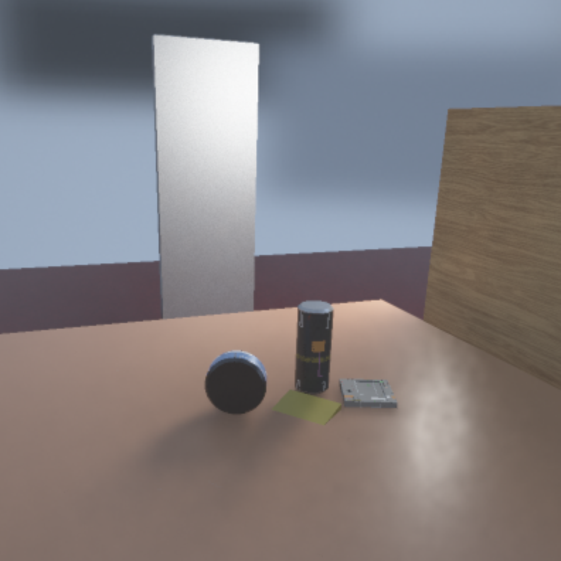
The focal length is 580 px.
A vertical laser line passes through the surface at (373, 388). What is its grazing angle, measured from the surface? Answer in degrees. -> 88 deg
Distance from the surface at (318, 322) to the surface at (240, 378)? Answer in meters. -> 0.14 meters
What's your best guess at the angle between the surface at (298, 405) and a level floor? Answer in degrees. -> 10 deg
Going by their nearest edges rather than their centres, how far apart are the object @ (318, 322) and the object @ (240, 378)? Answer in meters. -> 0.07 meters
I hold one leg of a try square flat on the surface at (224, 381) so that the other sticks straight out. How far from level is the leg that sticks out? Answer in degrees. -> 0 deg
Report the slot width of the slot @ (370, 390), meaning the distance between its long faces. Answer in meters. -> 0.04 meters
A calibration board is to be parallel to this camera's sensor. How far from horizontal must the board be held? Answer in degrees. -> 76 deg
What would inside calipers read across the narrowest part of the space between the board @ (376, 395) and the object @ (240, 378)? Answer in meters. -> 0.12 meters
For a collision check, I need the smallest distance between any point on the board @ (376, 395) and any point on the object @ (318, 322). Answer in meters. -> 0.02 meters
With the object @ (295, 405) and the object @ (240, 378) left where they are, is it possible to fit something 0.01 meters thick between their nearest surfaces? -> yes
